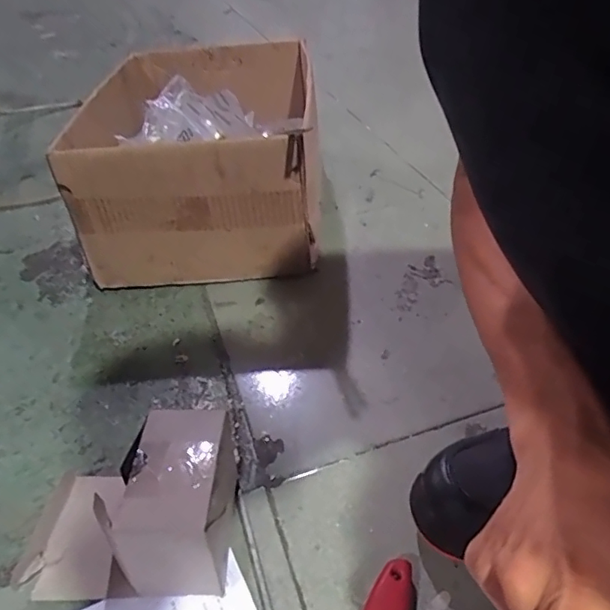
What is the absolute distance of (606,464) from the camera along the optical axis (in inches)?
9.71

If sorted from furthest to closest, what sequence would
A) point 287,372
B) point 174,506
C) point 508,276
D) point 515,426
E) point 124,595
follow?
point 287,372 → point 124,595 → point 174,506 → point 508,276 → point 515,426

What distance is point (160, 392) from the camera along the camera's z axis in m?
0.585

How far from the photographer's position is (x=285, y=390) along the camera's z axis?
57.9 cm

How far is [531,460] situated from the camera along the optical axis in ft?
0.874

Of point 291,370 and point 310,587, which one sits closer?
point 310,587

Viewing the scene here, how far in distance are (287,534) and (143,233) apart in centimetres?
39.2

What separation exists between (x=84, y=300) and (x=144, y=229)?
0.452 ft

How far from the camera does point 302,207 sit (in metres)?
0.658

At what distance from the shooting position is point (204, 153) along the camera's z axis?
0.607 metres

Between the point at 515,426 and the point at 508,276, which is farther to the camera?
the point at 508,276

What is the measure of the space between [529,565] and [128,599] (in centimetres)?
31.8

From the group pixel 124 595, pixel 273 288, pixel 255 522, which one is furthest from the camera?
pixel 273 288

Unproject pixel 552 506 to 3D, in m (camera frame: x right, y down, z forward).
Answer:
(0.107, 0.087, 0.235)

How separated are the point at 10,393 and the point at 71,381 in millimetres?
62

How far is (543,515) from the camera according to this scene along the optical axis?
9.26 inches

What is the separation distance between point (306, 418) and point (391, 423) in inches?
3.32

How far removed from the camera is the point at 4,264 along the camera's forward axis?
30.45 inches

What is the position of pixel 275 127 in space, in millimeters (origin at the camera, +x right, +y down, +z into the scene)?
(-48, -290, 890)

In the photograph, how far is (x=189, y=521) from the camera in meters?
0.371

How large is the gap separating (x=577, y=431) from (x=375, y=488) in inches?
9.95

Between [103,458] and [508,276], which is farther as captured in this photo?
[103,458]

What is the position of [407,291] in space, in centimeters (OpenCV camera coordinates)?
(12.8, -1.7, 68.5)
